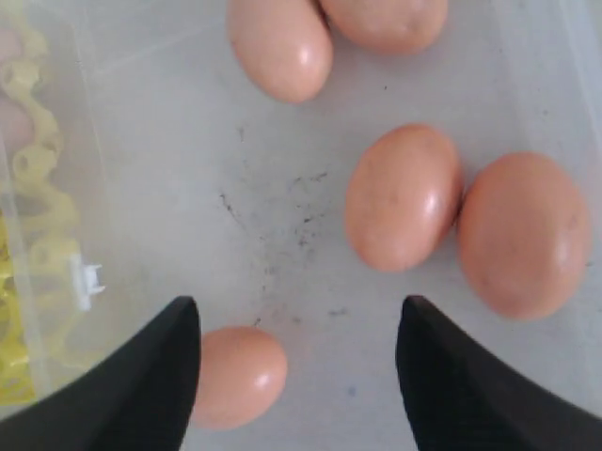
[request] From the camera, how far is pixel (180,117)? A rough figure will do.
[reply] approx. 26 centimeters
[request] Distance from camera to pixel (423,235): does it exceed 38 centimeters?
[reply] no
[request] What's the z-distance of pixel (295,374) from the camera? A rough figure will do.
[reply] approx. 24 centimeters
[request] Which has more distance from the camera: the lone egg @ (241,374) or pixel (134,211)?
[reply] pixel (134,211)
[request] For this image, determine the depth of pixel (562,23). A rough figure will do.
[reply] approx. 19 centimeters
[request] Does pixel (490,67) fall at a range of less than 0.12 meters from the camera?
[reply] no
